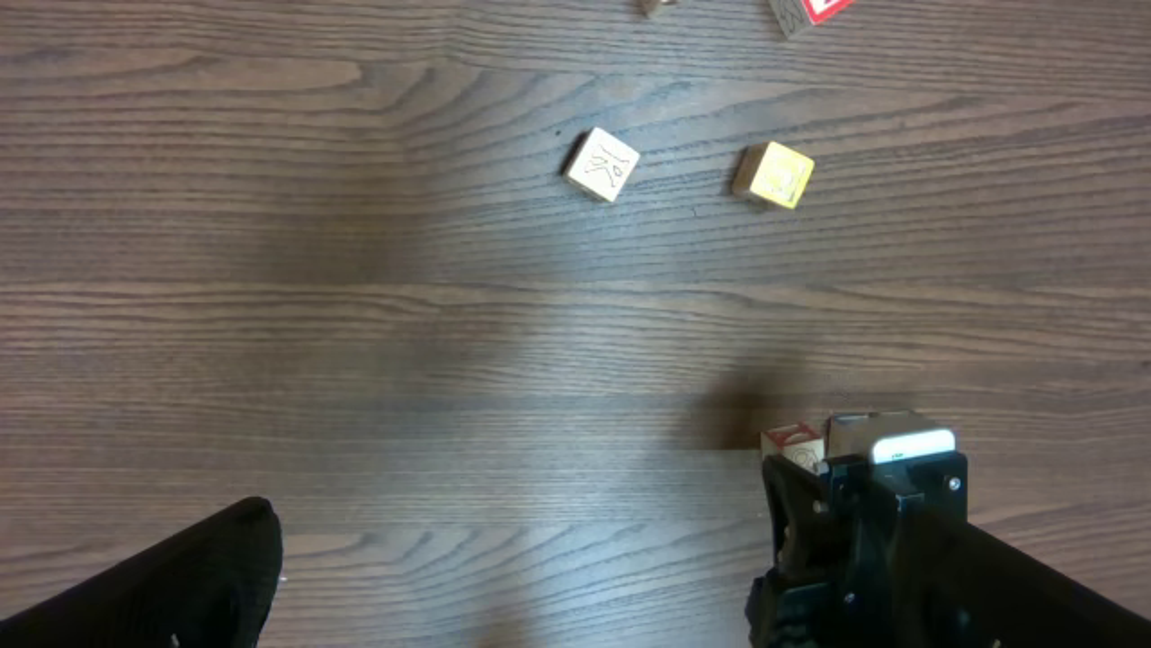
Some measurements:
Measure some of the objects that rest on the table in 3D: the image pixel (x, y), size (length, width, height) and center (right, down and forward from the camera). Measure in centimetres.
1. yellow wooden block: [776, 173], [3.3, 3.1, 3.1], [11.3, -8.6, 34.1] cm

